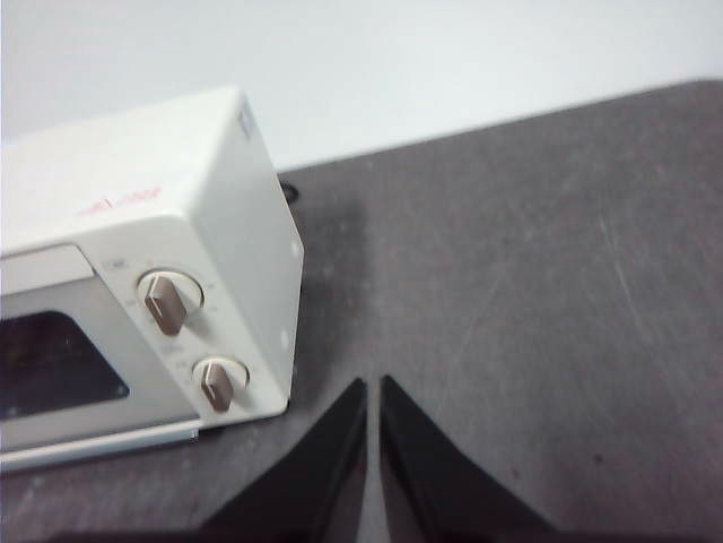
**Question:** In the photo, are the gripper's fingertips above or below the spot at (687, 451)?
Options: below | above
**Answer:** above

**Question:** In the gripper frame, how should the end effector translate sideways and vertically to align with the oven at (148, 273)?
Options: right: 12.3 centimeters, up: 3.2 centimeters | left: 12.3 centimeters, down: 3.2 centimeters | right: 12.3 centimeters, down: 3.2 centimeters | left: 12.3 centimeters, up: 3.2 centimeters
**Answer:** left: 12.3 centimeters, down: 3.2 centimeters

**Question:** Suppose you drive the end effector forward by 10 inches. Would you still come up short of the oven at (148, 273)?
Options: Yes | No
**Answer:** No

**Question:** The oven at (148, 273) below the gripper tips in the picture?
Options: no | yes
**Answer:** no

